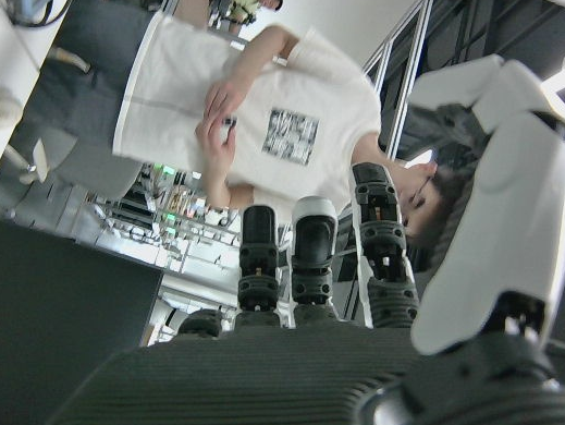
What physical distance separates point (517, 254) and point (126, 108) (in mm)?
1378

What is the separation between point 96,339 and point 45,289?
6.4 cm

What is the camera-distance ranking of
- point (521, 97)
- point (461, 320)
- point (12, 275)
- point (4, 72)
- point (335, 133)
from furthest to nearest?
1. point (335, 133)
2. point (4, 72)
3. point (12, 275)
4. point (521, 97)
5. point (461, 320)

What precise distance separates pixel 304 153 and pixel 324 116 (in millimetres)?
115

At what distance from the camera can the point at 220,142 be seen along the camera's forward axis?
1.27 meters

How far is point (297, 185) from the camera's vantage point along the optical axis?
142.2 cm

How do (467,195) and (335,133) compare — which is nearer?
(467,195)

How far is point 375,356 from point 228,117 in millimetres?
1259

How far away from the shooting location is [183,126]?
137.9 centimetres

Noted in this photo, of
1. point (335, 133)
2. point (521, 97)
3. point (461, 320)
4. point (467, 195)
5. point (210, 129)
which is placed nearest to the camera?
point (461, 320)

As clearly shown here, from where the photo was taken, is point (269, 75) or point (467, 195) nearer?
point (467, 195)

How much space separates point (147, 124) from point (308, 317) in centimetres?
126.8

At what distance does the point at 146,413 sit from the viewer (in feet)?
0.30

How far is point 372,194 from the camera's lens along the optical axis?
0.719ft

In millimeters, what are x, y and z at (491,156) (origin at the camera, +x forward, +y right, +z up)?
(133, 55, 15)

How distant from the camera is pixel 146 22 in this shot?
1.36 m

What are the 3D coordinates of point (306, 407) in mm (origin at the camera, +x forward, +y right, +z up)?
(92, 4, -35)

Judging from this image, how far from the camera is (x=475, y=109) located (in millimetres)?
167

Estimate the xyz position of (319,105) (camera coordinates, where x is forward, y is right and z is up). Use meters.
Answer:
(1.364, 0.100, 0.291)

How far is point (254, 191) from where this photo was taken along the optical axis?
148.8 cm

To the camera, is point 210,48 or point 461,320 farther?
point 210,48

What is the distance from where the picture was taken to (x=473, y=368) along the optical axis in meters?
0.09

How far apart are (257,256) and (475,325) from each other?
0.13 meters
